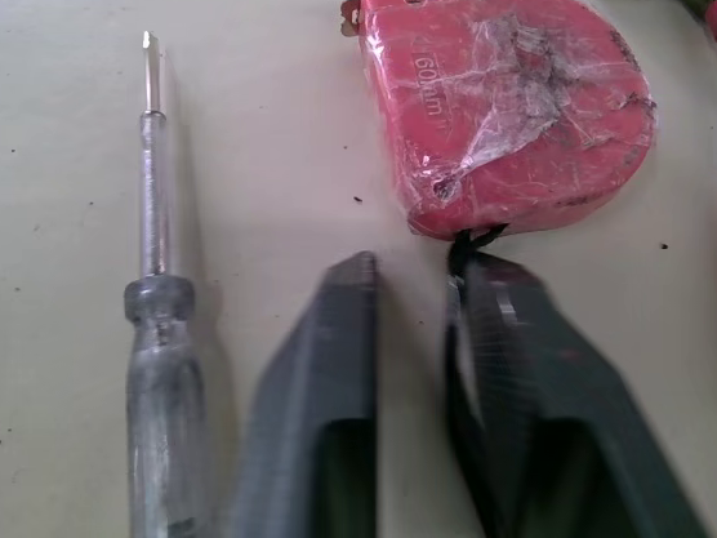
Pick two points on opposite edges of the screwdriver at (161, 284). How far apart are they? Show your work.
Real span ≈ 1.1 cm
Opposite edges: (128, 286), (191, 284)
Apparent span = √((191 - 128)² + (286 - 284)²) = 63 px
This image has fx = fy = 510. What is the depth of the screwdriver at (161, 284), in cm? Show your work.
Distance from the camera = focal length × real span / apparent span = 510 × 1.1 / 63 = 8.9 cm
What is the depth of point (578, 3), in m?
0.113
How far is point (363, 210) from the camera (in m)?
0.106
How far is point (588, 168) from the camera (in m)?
0.097
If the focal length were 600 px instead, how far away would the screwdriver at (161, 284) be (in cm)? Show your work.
Distance from the camera = focal length × real span / apparent span = 600 × 1.1 / 63 = 10.5 cm
